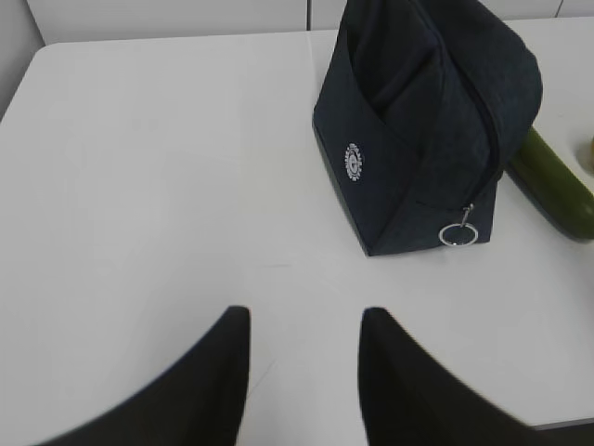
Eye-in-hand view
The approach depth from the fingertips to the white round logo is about 269 mm.
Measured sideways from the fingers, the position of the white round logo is 43 mm to the right.
